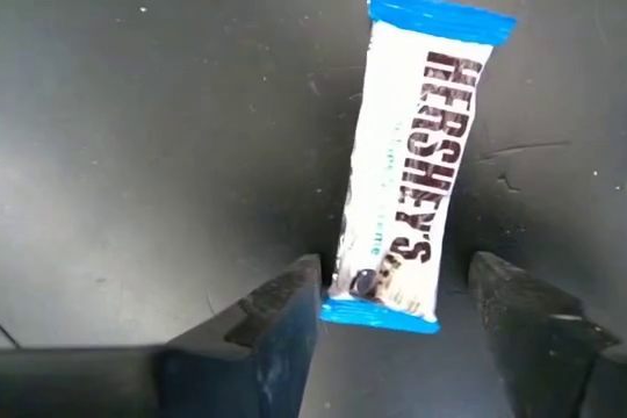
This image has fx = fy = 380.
(1) lateral delta fingertips to the blue-and-white bar seen at (413, 164)
Use mm. Count right as positive.
Solution: 1
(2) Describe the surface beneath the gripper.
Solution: It is a smooth, dark surface with some scratches and specks.
(3) Along the tool's up/down axis, how far is the blue-and-white bar seen at (413, 164) from the gripper's pointing line in mm? Use signs: + is up.
Solution: 32
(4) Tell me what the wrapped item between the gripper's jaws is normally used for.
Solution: Eating as a sweet snack
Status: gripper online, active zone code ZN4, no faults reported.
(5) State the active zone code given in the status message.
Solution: ZN4
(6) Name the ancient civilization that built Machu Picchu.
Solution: The Inca
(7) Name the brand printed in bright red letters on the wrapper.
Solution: The letters are dark brown; it says Hershey's
